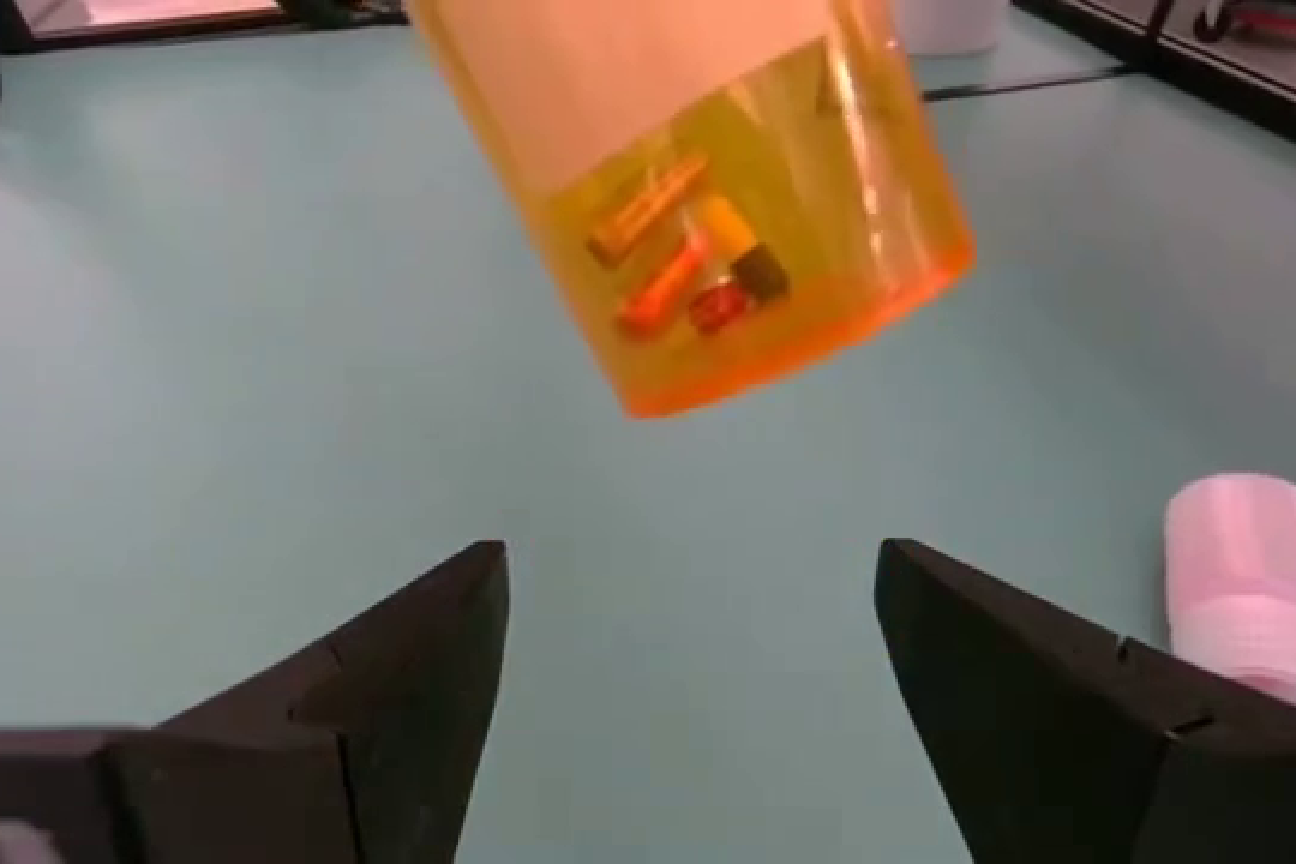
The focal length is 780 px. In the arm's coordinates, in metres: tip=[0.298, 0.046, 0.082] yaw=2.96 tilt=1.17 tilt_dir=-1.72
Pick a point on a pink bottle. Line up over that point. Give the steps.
Pink bottle: pixel (1254, 603)
Where the gripper would land: (691, 567)
Error right in the image ≈ 0.134 m
Error up in the image ≈ 0.038 m (measured parallel to the ground, though from here the point appears below the landing spot)
Image right, in the arm's axes = (cos(yaw), sin(yaw)) = (cos(2.96), sin(2.96)) = (-0.984, 0.181)
Image up, in the arm's axes = (-sin(yaw), cos(yaw)) = (-0.181, -0.984)
Move = error right × image right + error up × image up = 0.134 × (-0.984, 0.181) + 0.038 × (-0.181, -0.984) = (-0.139, -0.013) m
Target = tip + move = (0.298, 0.046) + (-0.139, -0.013) = (0.159, 0.033) m
Length of the move = √((-0.139)² + (-0.013)²) = 0.140 m
Lined up already (within 0.02 m)? 0.140 ≥ 0.02, so no
